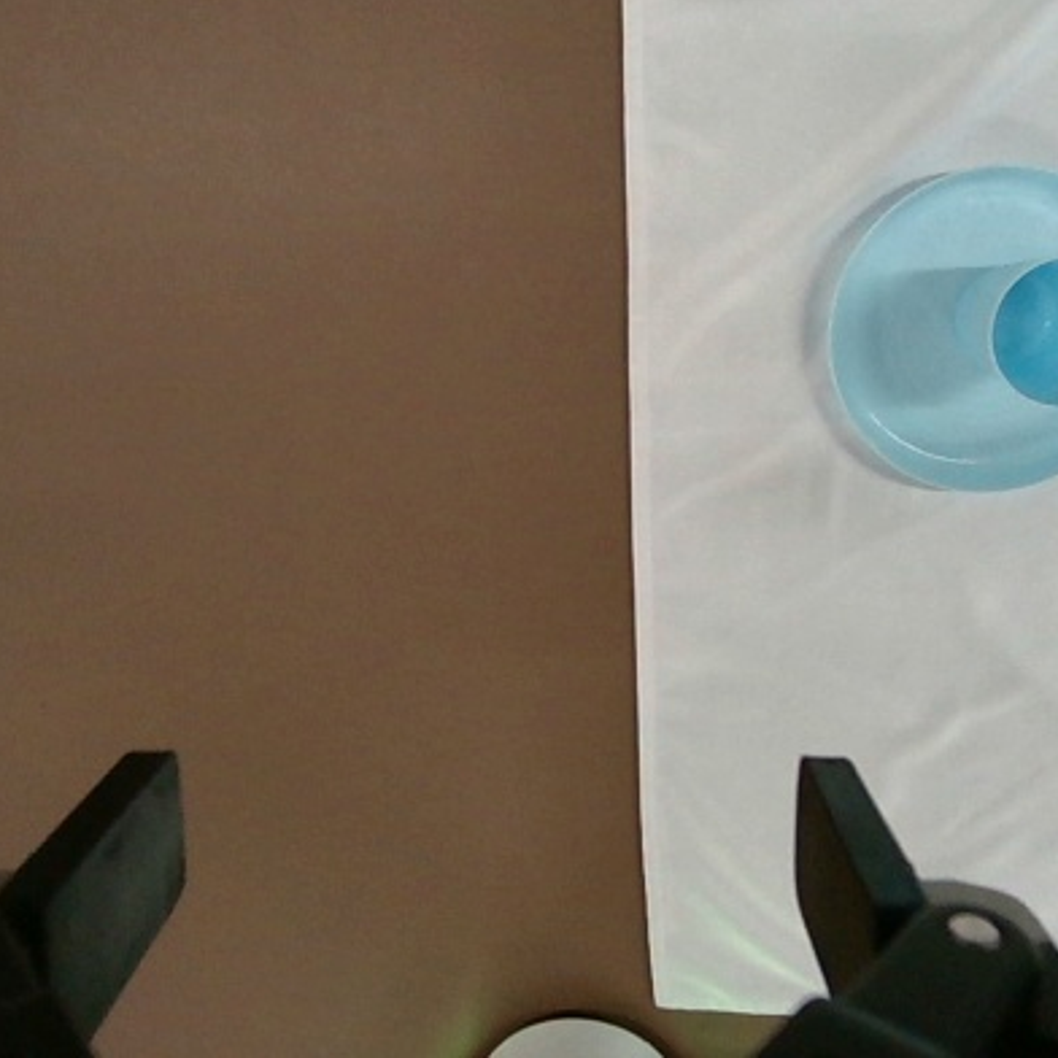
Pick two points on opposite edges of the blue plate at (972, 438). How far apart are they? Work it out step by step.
True size ~ 18.4 cm
Edges: (994, 168), (994, 489)
Apparent size = 489 - 168 = 321 px
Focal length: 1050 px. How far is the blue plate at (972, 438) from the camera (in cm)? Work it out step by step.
Distance = focal length * true size / apparent size = 1050 * 18.4 / 321 = 60.2 cm
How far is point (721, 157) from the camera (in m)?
0.588
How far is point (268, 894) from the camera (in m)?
0.703
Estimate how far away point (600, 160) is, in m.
0.592
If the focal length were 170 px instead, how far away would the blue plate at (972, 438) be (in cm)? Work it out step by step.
Distance = focal length * true size / apparent size = 170 * 18.4 / 321 = 9.7 cm
